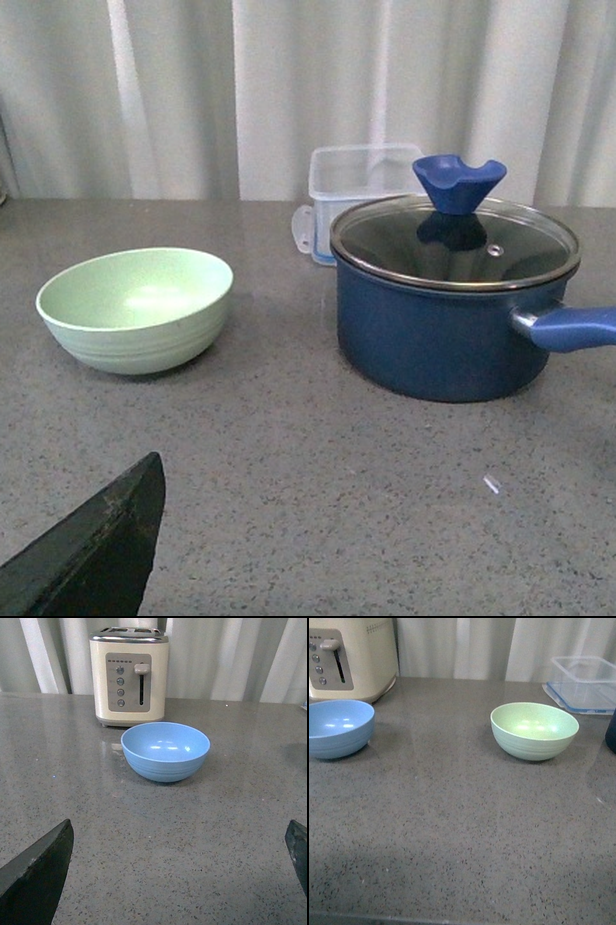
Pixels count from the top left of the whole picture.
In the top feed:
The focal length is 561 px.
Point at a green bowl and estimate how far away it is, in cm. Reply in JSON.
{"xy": [137, 311], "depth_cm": 44.8}
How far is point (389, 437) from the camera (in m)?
0.34
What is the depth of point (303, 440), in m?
0.34
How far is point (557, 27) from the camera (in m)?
0.63
